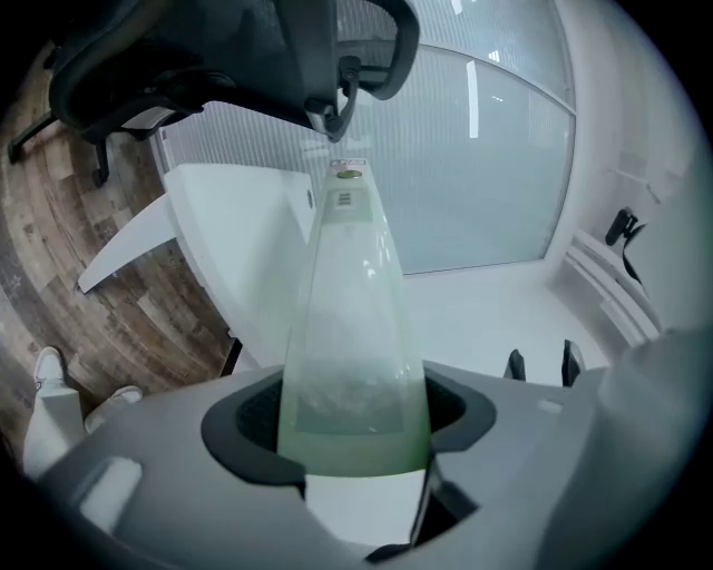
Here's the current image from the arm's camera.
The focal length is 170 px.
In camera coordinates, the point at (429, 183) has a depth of 63.8 centimetres.
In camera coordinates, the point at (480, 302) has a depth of 101.7 centimetres.
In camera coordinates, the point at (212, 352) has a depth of 75.7 centimetres.
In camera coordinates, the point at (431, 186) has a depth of 64.7 centimetres.
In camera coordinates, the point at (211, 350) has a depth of 75.3 centimetres.
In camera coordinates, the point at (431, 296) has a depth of 101.1 centimetres.
